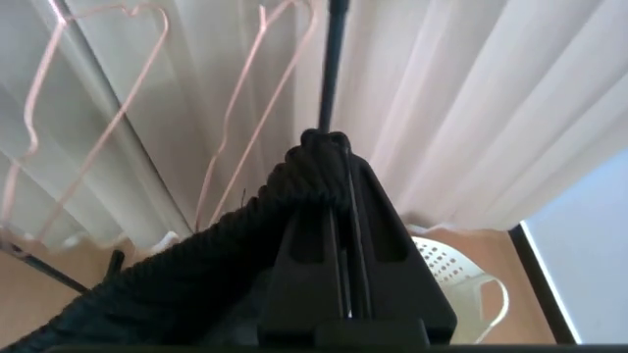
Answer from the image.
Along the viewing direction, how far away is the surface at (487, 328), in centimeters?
Roughly 92.3 centimeters.
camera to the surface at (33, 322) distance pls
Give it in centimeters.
Roughly 113.7 centimeters.
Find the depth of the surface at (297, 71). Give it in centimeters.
Roughly 66.4 centimeters.
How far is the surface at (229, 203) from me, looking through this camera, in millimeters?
Roughly 1079 millimeters.
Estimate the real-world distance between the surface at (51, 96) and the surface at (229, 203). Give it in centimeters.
Roughly 55.7 centimeters.
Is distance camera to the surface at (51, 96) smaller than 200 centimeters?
Yes.
